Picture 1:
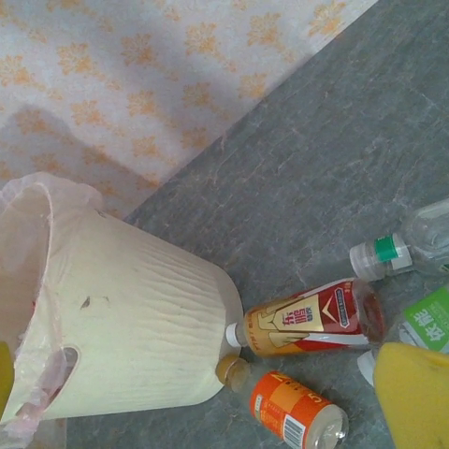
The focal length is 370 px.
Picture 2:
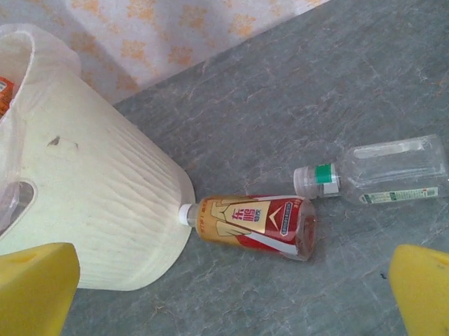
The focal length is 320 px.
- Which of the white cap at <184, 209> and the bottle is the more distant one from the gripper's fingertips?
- the white cap
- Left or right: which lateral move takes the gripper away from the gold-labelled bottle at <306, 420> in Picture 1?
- left
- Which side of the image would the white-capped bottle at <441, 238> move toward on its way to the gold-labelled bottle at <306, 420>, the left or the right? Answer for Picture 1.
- left
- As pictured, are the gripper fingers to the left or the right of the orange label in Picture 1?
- left
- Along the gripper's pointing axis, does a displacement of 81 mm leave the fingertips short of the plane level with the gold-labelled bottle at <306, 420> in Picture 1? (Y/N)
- Y
